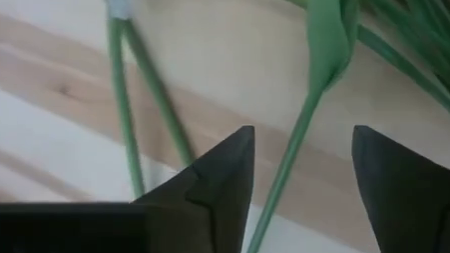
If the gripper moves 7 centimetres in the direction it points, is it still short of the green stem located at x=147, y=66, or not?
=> Nope.
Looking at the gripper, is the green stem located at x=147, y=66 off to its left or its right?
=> Left.
